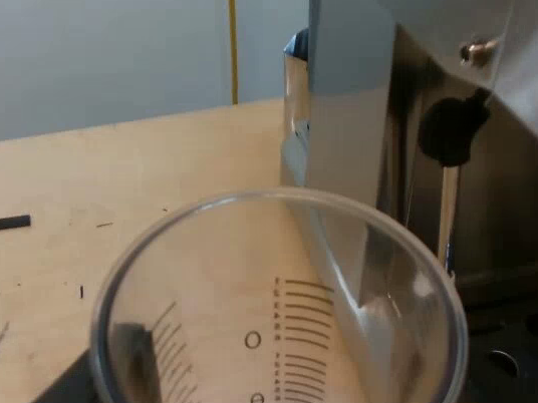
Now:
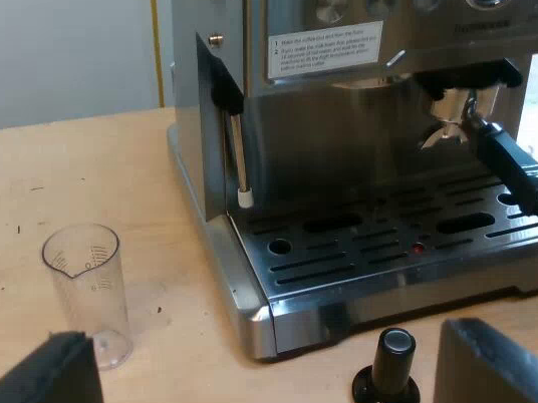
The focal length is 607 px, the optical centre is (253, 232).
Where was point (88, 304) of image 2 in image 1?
out of view
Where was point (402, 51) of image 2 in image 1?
out of view
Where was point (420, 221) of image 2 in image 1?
out of view
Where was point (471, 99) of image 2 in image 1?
out of view
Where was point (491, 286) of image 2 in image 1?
out of view
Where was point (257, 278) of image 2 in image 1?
out of view
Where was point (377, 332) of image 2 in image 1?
out of view
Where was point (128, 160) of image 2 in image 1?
[224, 182]
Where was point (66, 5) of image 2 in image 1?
out of view
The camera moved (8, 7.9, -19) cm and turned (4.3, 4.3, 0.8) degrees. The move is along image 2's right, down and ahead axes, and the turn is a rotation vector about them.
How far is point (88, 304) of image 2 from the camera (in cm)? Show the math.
Match in image 1: out of view, so can't triangulate
Estimated depth ≈ 42.6 cm
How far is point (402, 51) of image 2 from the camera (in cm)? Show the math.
Match in image 1: out of view, so can't triangulate
Estimated depth ≈ 36.3 cm
